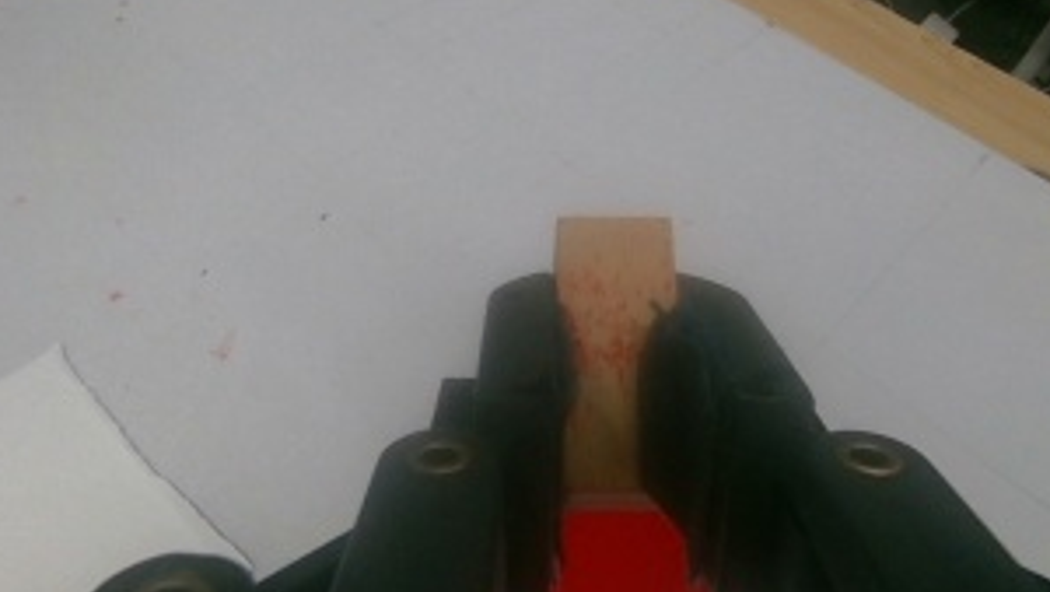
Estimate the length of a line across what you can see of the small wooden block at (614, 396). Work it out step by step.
True size ≈ 3.5 cm
Edges: (614, 218), (614, 495)
Size in pixels = 495 − 218 = 277 px
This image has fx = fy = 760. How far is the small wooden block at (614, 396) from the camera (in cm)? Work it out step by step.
Distance from the camera = focal length × true size / size in pixels = 760 × 3.5 / 277 = 9.6 cm
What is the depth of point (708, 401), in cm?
8.1
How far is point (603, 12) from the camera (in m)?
0.369
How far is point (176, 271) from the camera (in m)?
0.258
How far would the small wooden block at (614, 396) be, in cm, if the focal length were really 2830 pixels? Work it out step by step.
Distance from the camera = focal length × true size / size in pixels = 2830 × 3.5 / 277 = 35.8 cm
